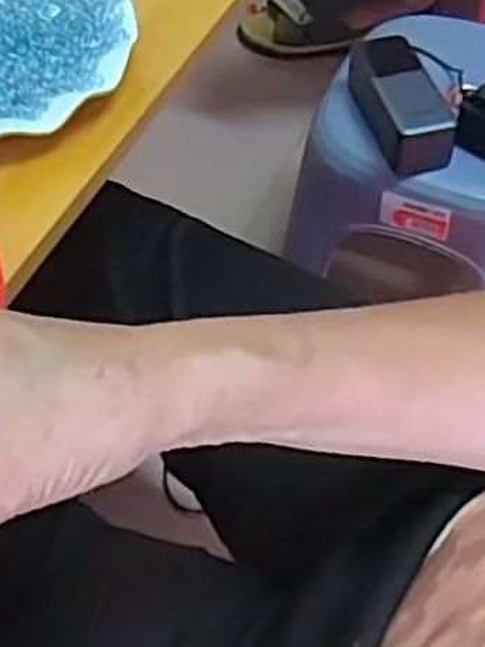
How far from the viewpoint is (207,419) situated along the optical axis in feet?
0.995

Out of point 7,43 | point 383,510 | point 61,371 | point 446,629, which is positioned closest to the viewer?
point 61,371

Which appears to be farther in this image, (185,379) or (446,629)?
(446,629)

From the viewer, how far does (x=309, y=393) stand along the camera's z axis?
314mm

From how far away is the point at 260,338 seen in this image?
310mm

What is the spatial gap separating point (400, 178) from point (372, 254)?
0.328 metres

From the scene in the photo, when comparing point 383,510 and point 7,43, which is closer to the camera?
point 383,510

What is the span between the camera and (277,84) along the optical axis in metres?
1.423

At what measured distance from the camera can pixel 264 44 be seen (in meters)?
1.361

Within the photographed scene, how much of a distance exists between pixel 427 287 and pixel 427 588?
0.787 m

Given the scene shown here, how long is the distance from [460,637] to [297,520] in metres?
0.197

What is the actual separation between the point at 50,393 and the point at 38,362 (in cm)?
1.1

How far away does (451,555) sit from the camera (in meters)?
0.358

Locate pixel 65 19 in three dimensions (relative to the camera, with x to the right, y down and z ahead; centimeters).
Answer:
(-10.8, -18.4, 51.4)

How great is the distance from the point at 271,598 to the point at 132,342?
23.3 centimetres

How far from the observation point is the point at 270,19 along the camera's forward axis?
53.94 inches

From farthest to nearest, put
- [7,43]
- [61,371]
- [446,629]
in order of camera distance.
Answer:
[7,43] > [446,629] > [61,371]

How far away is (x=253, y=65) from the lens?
1.390 m

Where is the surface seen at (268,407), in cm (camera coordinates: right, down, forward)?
(0.9, 2.8, 31.1)

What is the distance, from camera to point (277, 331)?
31.6 cm

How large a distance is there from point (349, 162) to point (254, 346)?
1.652 feet

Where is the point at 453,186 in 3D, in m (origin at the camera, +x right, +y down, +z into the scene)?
(0.181, -0.118, 0.759)

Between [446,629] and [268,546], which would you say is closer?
[446,629]
